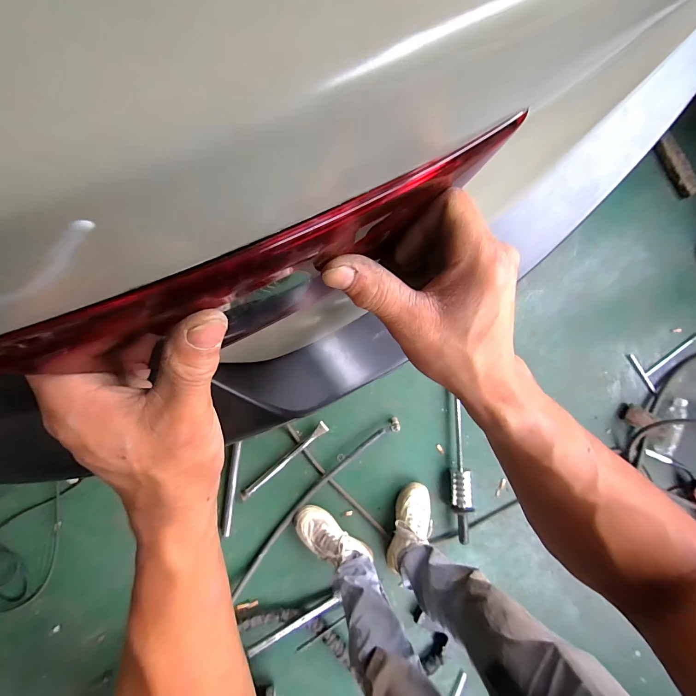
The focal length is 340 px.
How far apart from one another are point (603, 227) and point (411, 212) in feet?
5.104

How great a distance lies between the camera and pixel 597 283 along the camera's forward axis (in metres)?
1.262

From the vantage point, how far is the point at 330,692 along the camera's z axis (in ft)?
3.703

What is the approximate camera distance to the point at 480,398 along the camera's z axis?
0.691ft

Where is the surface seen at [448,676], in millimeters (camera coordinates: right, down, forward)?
(331, 1086, 1136)

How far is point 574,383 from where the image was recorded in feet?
3.887

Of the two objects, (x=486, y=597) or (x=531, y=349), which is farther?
(x=531, y=349)

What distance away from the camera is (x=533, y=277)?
1.224 m

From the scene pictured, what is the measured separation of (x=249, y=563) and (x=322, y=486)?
30.9cm

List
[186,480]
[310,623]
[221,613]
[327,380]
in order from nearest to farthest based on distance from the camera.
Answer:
[186,480], [221,613], [327,380], [310,623]

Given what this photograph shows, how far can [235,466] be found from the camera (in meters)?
1.023

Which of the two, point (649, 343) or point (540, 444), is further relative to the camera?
point (649, 343)

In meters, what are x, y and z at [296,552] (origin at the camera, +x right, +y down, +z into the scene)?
(-0.159, 0.633, 1.063)

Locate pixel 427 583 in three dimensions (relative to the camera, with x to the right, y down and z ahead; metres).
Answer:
(0.195, 0.574, 0.837)

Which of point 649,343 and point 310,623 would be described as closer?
point 310,623

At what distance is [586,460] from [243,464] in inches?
38.05

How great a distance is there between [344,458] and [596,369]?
0.930 m

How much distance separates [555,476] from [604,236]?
151.6cm

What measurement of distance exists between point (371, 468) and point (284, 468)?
271 millimetres

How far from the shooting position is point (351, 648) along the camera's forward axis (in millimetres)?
755

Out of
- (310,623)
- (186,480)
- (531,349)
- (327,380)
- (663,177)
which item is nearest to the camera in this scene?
(186,480)

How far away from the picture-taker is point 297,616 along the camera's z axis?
1029mm

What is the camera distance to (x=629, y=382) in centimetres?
119.6
